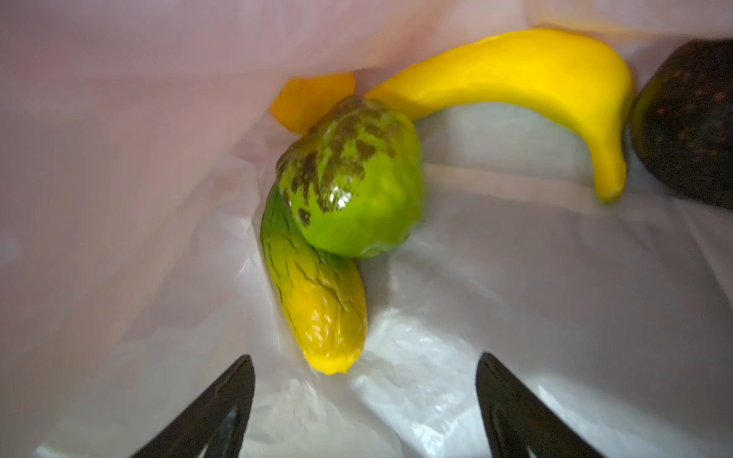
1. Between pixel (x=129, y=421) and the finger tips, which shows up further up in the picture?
The finger tips.
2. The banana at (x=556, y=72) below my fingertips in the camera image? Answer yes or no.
No.
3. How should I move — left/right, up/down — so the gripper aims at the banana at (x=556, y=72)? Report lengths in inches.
3.7 inches right and 3.6 inches up.
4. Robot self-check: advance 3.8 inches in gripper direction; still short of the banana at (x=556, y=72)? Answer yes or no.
No.
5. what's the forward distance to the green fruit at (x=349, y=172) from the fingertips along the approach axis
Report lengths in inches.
1.8 inches.
